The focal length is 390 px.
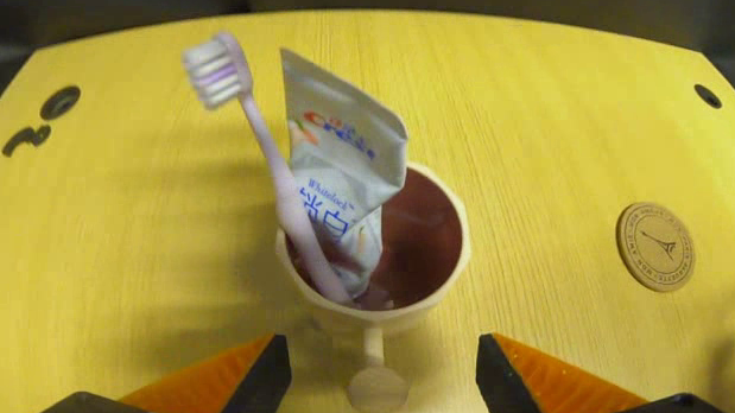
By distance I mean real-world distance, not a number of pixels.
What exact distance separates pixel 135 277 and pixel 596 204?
34.6cm

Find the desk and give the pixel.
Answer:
(105, 251)

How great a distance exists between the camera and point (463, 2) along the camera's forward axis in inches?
14.84

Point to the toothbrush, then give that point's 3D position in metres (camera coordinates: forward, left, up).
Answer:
(292, 203), at (0.132, 0.026, 0.001)

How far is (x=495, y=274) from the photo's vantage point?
0.767 ft

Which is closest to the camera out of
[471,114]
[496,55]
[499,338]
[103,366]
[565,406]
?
[565,406]

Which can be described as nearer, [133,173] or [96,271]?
[96,271]

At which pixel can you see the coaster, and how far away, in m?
[654, 247], 0.245 m

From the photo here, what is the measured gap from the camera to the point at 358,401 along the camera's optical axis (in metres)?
0.111

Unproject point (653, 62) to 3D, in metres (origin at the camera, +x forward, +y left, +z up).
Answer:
(0.414, -0.432, 0.238)

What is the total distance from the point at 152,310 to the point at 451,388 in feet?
0.613

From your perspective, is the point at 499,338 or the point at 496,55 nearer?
the point at 499,338

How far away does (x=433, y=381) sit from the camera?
195mm

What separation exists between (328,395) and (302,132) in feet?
0.532

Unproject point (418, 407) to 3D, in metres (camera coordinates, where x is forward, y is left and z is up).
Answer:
(0.187, -0.027, -0.131)

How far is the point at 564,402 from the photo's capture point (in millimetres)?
85

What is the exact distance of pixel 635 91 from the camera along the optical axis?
364 mm

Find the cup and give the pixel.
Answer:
[376, 262]

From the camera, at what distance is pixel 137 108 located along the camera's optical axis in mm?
292

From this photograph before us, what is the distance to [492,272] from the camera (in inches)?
9.24

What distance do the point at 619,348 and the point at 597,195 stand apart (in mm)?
143
